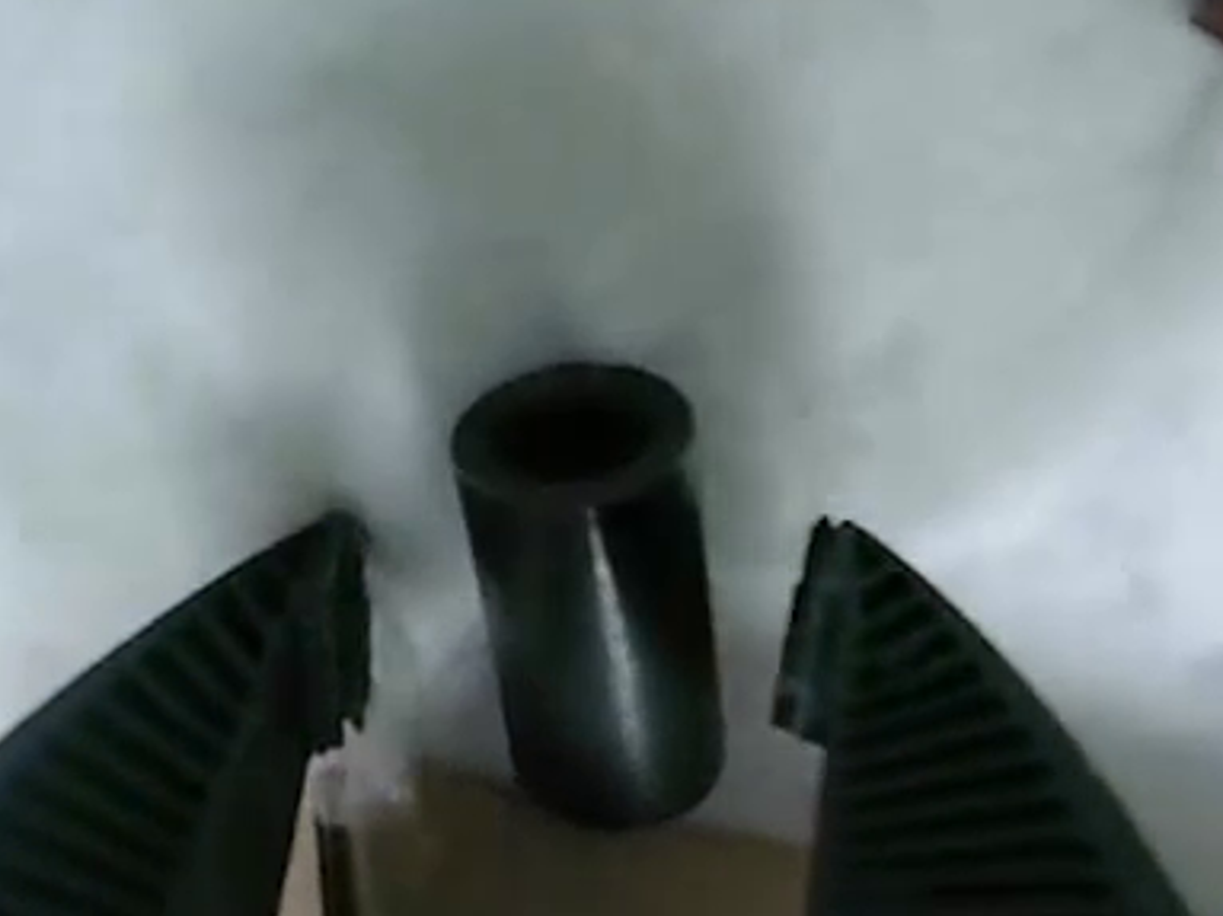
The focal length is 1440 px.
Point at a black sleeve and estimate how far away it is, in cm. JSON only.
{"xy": [595, 671], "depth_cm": 12.7}
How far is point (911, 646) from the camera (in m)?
0.111
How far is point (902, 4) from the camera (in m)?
0.117
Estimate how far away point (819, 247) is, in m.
0.127
